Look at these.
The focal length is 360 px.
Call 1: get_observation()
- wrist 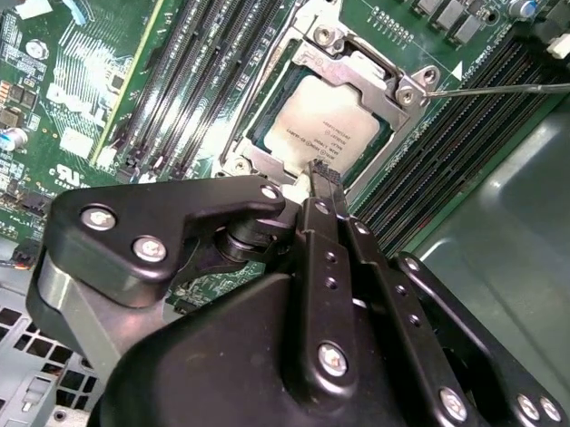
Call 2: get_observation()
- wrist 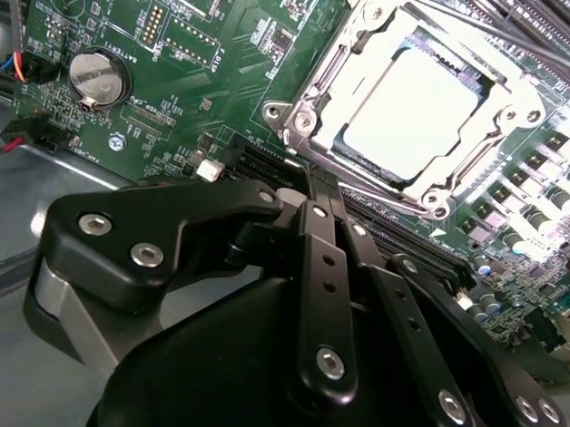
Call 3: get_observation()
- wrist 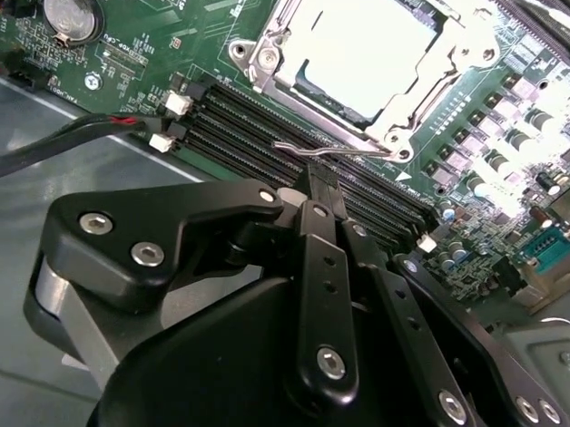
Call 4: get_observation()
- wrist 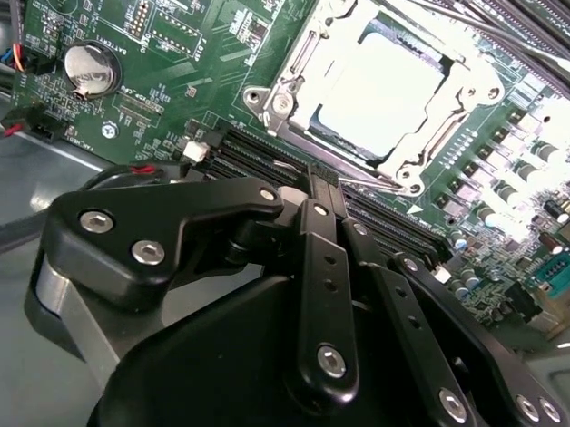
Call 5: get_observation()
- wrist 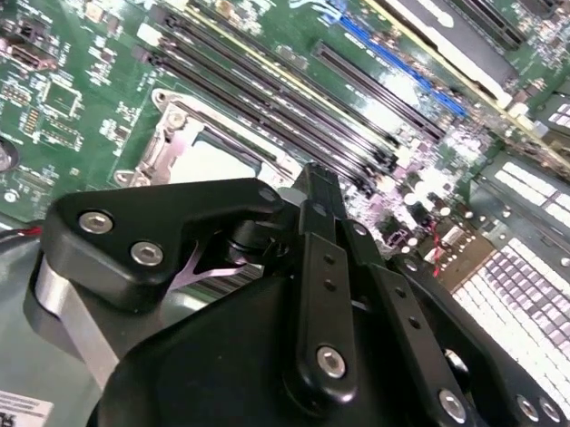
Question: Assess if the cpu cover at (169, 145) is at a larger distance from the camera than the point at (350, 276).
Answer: Yes.

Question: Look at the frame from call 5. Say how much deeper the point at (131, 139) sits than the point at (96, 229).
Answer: Approximately 13.3 cm.

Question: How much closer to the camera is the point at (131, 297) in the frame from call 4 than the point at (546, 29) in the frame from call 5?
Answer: 12.1 cm.

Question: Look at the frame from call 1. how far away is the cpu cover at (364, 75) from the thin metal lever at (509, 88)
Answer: Approximately 5.5 cm.

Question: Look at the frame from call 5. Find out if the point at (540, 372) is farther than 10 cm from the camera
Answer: Yes.

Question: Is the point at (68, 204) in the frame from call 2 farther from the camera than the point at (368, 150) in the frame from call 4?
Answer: No.

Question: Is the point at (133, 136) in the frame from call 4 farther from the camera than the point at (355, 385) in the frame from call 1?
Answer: Yes.

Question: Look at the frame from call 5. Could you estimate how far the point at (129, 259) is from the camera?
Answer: Approximately 7.1 cm.

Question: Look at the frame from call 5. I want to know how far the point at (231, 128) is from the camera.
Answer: Approximately 20.4 cm.

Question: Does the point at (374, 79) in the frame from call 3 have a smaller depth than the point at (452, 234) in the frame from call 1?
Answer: Yes.

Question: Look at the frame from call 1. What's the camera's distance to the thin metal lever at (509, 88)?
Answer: Approximately 12.3 cm.

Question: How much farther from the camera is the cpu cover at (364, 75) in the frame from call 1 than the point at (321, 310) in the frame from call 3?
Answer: 7.5 cm.

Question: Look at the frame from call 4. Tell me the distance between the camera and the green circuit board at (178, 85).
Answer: Approximately 15.9 cm.

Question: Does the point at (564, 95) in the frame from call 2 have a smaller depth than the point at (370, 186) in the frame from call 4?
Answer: Yes.

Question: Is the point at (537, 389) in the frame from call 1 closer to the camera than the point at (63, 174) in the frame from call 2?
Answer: Yes.

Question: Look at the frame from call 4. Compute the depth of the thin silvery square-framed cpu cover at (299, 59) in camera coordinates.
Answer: Approximately 14.8 cm.

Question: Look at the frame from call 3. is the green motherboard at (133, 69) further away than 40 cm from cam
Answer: No.

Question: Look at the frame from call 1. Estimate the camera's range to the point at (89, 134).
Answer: Approximately 16.7 cm.

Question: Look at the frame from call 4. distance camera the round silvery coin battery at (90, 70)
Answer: Approximately 14.9 cm.

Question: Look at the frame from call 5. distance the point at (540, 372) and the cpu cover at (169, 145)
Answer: Approximately 22.1 cm.

